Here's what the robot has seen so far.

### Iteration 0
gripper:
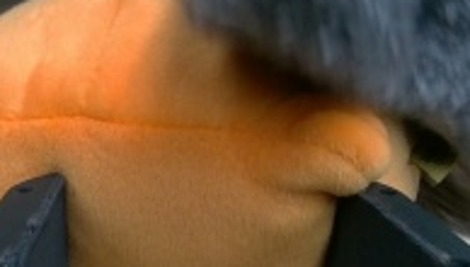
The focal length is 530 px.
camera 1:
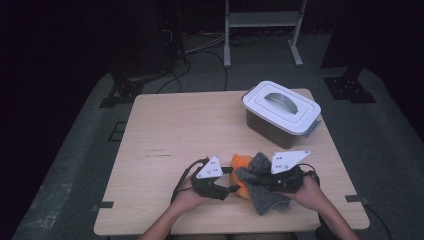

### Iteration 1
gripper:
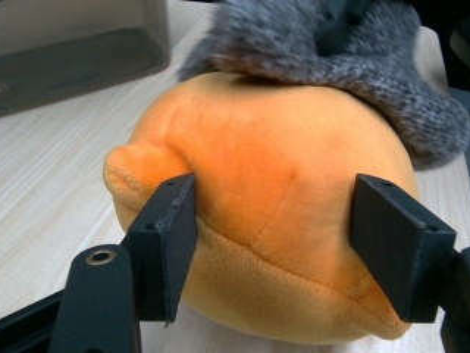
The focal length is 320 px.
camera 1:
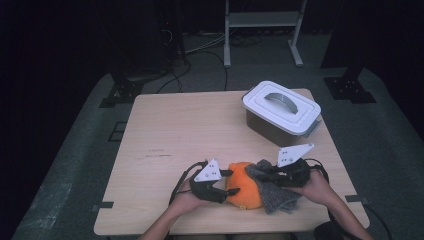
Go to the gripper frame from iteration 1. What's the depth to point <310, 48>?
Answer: 11.4 cm.
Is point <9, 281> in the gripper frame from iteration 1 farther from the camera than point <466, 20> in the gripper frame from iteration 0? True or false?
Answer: True.
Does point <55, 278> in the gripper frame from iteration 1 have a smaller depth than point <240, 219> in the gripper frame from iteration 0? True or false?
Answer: False.
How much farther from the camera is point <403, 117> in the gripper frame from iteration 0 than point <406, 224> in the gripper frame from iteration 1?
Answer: 2.7 cm.
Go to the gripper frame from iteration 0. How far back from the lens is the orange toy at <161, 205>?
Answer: 8.7 cm.
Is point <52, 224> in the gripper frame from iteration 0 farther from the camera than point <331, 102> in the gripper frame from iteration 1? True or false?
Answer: False.
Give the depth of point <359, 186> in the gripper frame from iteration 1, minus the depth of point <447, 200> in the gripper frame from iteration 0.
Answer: -2.5 cm.
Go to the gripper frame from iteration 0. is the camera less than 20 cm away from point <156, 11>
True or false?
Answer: True.
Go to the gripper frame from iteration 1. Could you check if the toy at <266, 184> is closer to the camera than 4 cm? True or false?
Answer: False.
